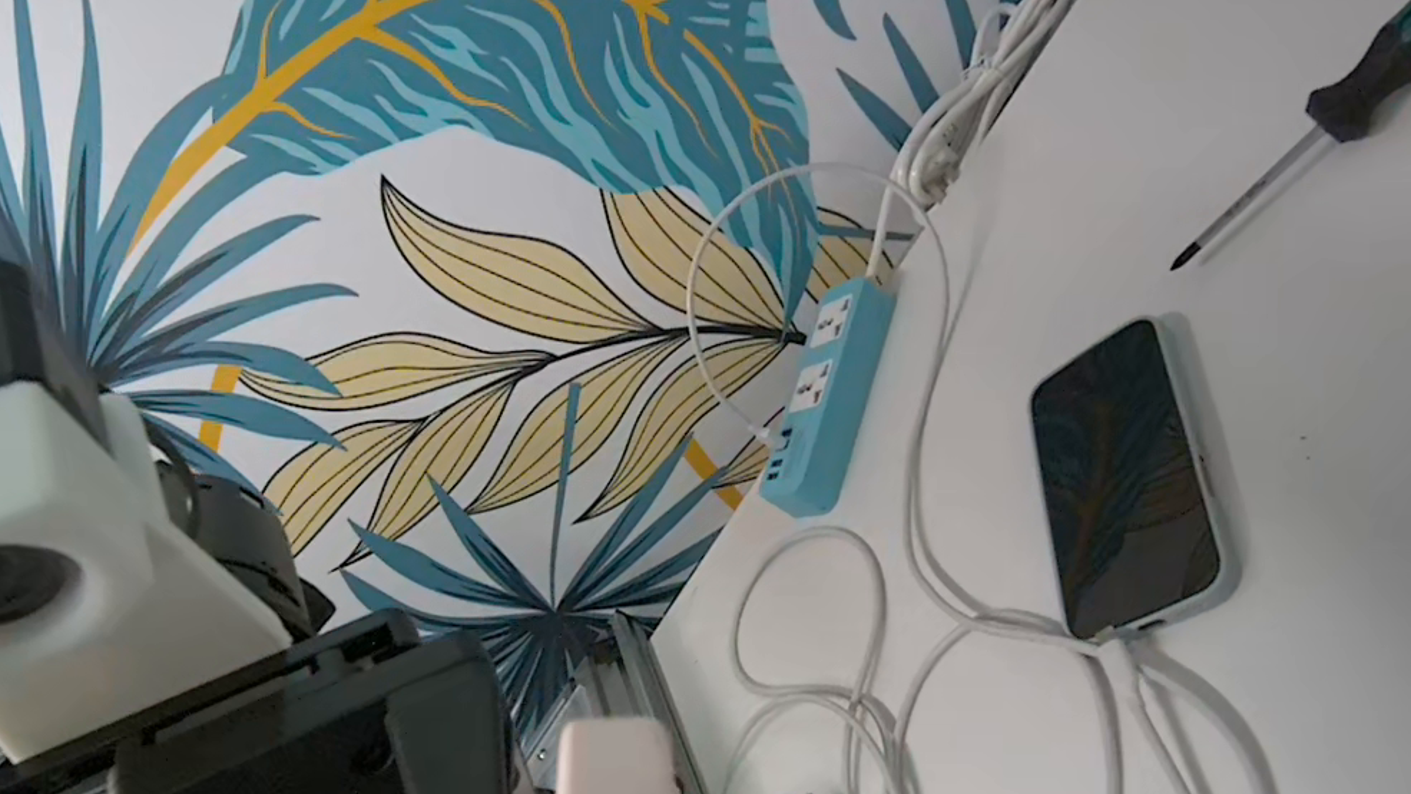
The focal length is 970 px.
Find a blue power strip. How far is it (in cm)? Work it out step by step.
Position in the image: (812, 452)
Edges: (791, 513), (869, 280)
Span in the image = sqrt((869 - 791)^2 + (513 - 280)^2) = 246 px
Physical span: about 16.4 cm
Depth = focal length * physical span / span in the image = 970 * 16.4 / 246 = 64.7 cm
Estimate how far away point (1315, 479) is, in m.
0.375
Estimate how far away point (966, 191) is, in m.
0.664
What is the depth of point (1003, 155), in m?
0.646
